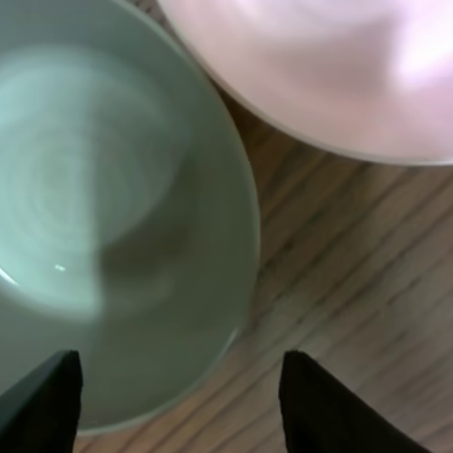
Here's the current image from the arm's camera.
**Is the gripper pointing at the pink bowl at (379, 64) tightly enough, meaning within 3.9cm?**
no

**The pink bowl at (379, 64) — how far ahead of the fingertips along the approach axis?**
5.8cm

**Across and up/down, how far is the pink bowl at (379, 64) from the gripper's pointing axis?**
right 6.1cm, up 6.4cm

